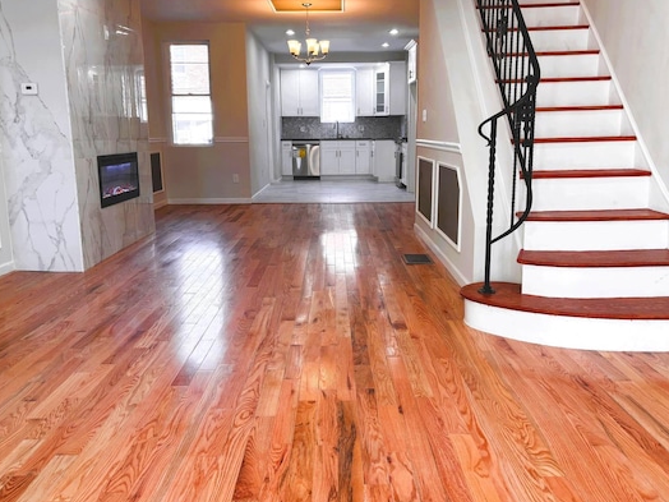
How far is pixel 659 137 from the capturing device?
3.36 meters

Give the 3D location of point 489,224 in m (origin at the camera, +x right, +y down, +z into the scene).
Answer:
(0.86, -0.15, 3.18)

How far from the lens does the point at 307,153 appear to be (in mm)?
12712

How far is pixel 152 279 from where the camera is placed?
171 inches

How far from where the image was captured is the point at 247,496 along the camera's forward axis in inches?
68.4

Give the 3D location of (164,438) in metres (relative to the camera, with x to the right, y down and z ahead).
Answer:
(-0.61, 0.67, 2.07)

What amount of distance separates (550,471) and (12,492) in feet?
5.47

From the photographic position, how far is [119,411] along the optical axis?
2.27 meters

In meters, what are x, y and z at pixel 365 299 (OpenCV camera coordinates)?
(0.20, 0.31, 3.74)

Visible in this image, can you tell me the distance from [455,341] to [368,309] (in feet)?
2.28

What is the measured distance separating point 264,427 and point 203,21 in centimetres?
737

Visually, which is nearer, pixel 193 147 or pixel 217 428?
pixel 217 428

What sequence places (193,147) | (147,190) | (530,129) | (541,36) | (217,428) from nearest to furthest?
(217,428) → (530,129) → (541,36) → (147,190) → (193,147)

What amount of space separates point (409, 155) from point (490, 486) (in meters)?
8.88

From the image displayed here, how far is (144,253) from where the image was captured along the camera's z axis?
524cm

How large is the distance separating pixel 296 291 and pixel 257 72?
668cm

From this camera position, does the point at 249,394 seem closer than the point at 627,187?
Yes

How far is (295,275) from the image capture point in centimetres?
439

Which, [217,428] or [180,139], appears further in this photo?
[180,139]

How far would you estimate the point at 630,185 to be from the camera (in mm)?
3462

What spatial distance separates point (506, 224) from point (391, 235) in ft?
8.09

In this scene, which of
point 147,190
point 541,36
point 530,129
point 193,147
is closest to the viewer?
point 530,129

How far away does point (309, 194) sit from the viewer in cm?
981
